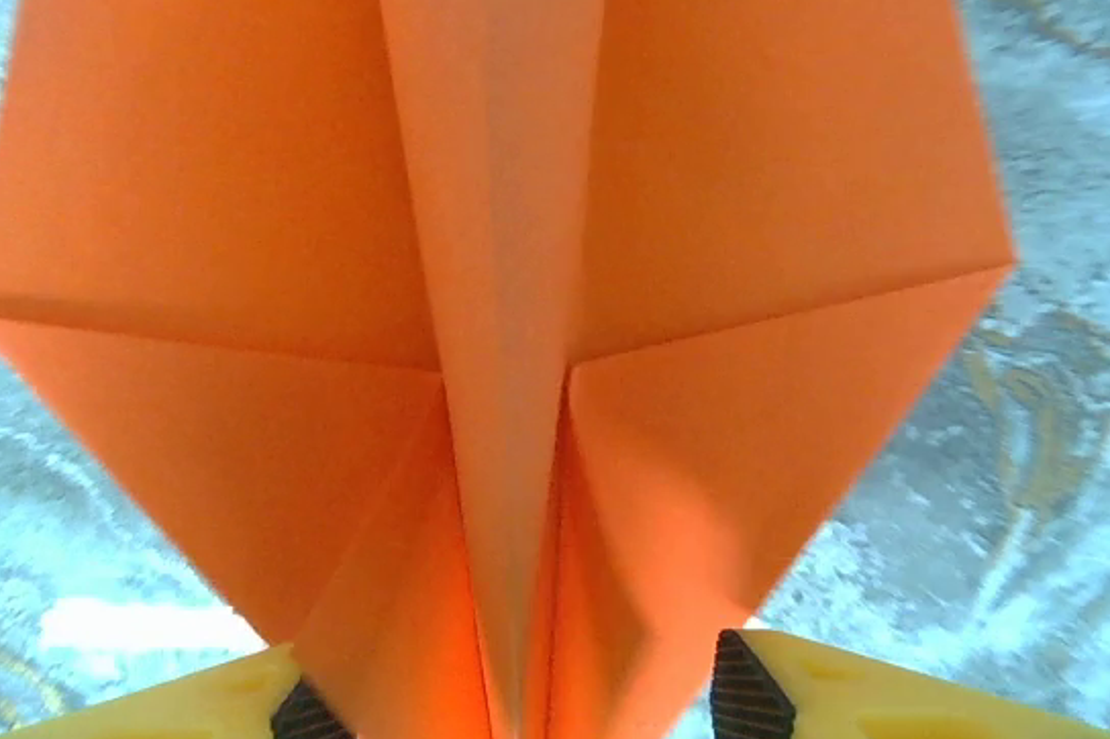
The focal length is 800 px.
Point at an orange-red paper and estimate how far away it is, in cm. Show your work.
Pixel: (325, 266)
Endpoints: (19, 369), (935, 369)
Apparent size = 935 - 19 = 916 px
Actual size ~ 9.2 cm
Distance = focal length * actual size / apparent size = 800 * 9.2 / 916 = 8.0 cm
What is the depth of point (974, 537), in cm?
11.7
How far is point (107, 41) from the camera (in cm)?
7.1
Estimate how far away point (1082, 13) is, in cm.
9.7
